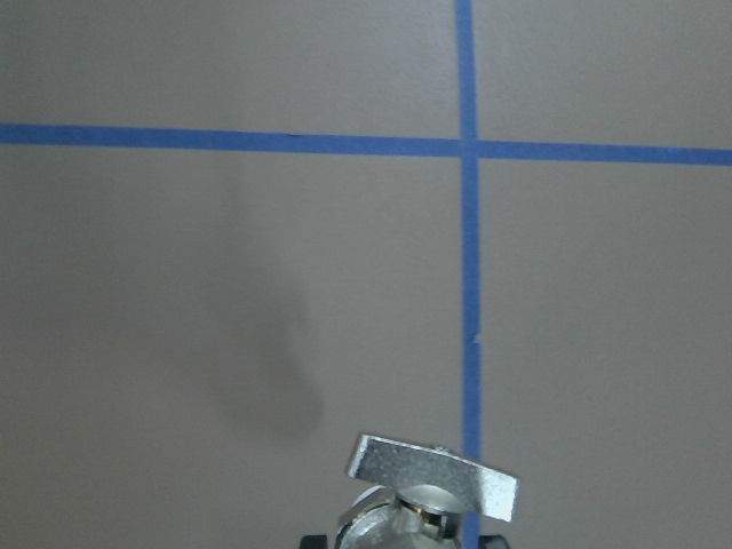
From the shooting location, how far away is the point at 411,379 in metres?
0.276

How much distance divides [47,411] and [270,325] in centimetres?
10.9

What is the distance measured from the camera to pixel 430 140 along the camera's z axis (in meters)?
0.285

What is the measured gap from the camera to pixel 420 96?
0.936 feet

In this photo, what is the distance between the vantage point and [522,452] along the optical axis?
283 mm

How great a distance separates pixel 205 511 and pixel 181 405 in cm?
5.2

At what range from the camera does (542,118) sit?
29.6 centimetres

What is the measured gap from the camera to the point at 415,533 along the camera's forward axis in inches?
5.95

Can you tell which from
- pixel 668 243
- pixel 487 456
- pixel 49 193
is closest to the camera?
pixel 49 193

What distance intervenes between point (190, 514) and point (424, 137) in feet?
0.732

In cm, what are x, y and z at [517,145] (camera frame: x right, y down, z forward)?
(8.4, -7.2, 29.3)

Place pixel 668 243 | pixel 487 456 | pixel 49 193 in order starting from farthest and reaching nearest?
pixel 668 243
pixel 487 456
pixel 49 193

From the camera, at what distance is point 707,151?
1.026 feet

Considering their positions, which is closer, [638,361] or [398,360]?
[398,360]

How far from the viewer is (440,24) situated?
29.0 cm

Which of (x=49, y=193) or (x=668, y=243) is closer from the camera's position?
(x=49, y=193)

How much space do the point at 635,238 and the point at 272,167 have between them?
20.6 cm

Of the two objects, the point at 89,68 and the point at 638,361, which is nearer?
the point at 89,68

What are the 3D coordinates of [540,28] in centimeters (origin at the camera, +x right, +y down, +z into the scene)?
(9.9, -14.1, 30.0)

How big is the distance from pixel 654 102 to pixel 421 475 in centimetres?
26.7

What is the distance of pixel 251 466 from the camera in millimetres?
260

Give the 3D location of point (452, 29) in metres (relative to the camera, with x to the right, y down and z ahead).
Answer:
(0.047, -0.136, 0.291)

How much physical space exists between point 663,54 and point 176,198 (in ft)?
0.947
